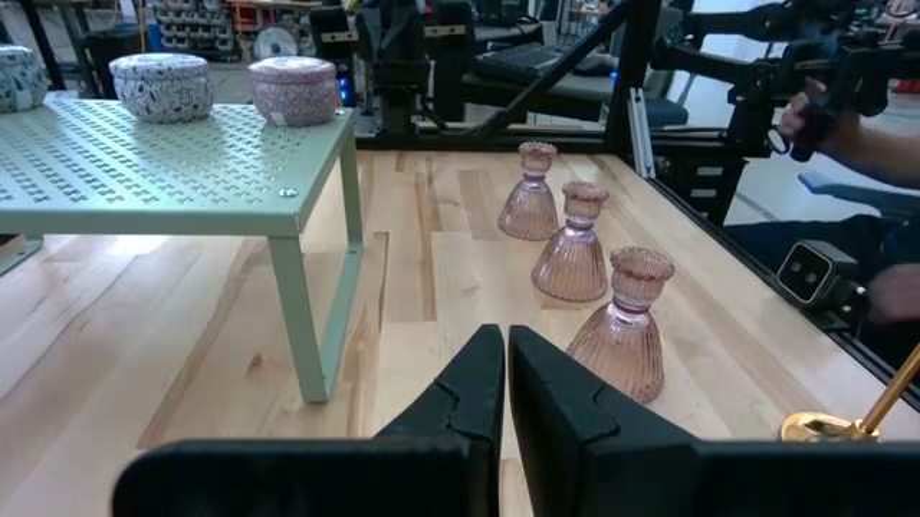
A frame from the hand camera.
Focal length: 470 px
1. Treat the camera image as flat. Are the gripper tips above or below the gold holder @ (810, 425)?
above
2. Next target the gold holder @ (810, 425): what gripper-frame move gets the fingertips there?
right by 20.1 centimetres, down by 13.4 centimetres and forward by 13.5 centimetres
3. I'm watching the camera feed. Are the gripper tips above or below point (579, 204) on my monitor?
below
